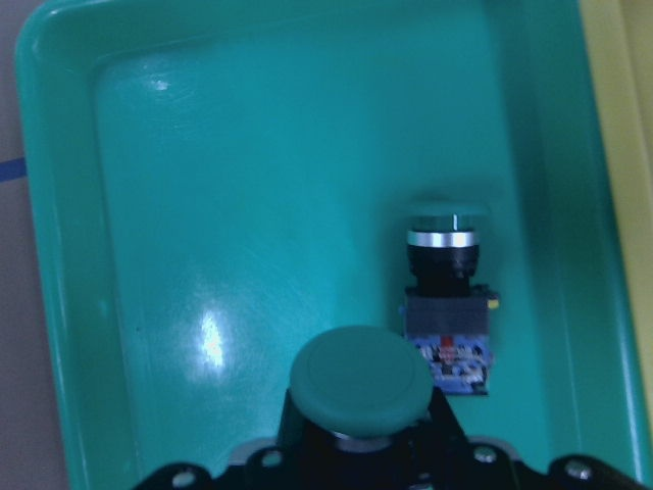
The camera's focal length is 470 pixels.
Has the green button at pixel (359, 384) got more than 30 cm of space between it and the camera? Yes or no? no
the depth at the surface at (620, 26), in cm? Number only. 17.8
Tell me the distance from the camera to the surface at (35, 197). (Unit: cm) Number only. 21.7
